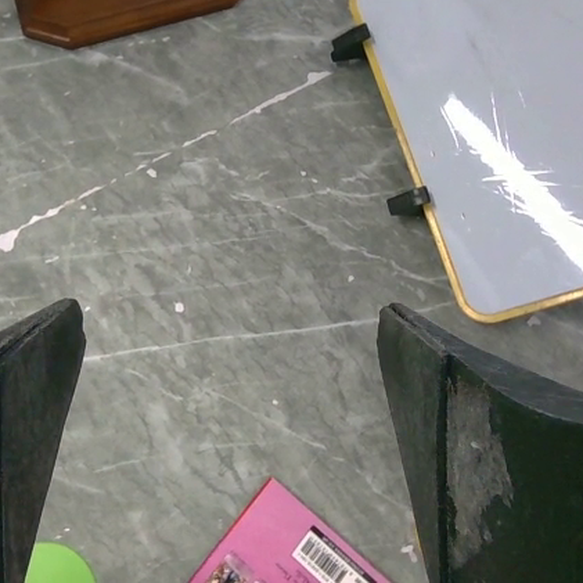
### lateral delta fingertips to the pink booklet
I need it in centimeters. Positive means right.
1.9

